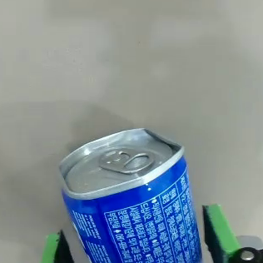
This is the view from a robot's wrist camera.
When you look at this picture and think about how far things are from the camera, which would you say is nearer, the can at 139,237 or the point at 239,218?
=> the can at 139,237
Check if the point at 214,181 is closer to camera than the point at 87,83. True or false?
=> false
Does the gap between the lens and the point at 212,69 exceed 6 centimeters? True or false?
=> true
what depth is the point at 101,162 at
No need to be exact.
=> 11 centimeters
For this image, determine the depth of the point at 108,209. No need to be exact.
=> 11 centimeters
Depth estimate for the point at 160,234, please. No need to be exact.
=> 12 centimeters
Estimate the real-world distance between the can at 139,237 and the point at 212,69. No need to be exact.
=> 9 centimeters
